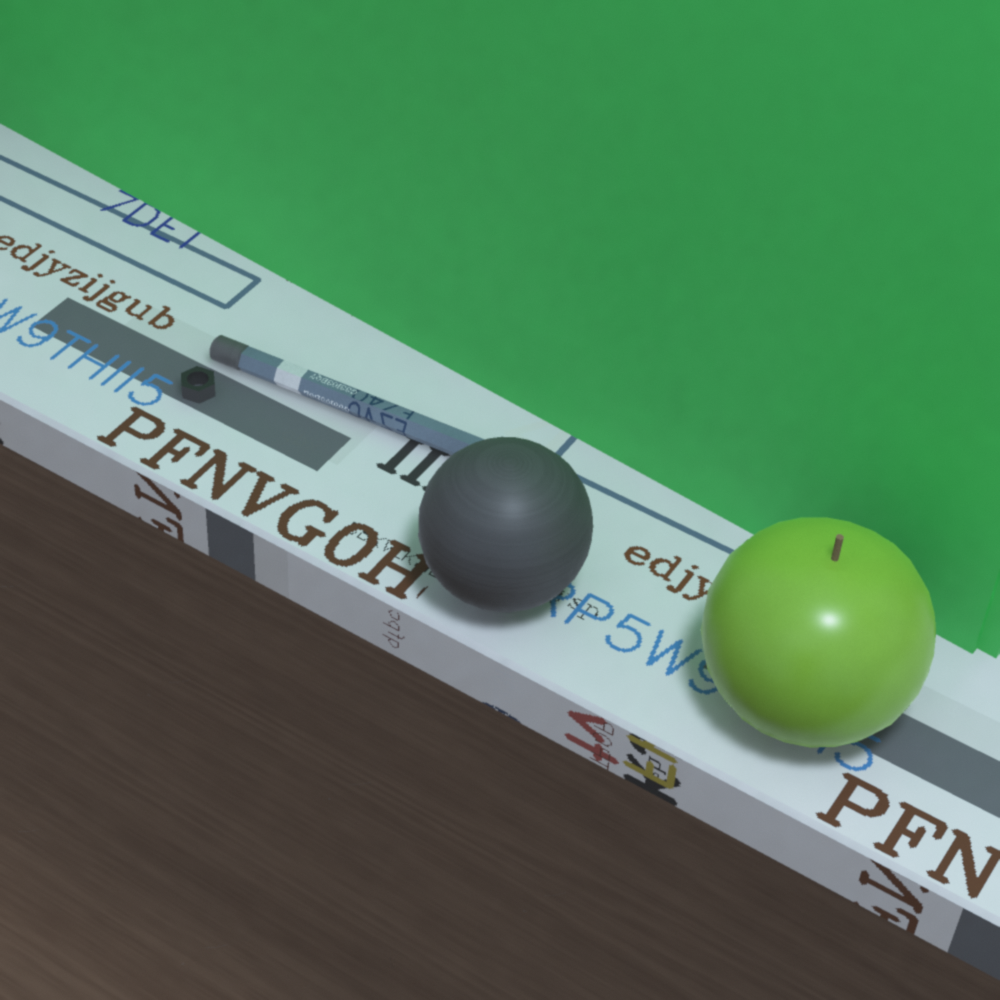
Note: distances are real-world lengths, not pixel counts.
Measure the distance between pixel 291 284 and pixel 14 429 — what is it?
129 millimetres

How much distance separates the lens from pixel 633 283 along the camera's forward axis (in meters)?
0.76

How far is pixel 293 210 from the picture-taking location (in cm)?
85.6

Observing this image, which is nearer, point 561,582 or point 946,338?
point 946,338

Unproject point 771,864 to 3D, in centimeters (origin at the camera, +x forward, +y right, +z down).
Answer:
(148.7, 18.9, 25.3)

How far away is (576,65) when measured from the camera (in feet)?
2.35

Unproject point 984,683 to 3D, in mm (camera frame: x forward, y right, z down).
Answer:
(751, 170, 64)

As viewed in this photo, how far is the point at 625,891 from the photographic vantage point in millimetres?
1466

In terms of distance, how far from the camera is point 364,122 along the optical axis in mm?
800

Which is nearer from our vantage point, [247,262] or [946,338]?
[946,338]

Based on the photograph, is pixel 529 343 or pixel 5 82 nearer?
pixel 529 343

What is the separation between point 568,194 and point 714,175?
6.7cm

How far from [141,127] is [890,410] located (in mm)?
350

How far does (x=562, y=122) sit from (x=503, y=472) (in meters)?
0.12

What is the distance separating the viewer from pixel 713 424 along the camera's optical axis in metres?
0.78

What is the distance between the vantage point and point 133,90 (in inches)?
34.52

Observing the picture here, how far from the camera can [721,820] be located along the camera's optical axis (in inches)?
28.79
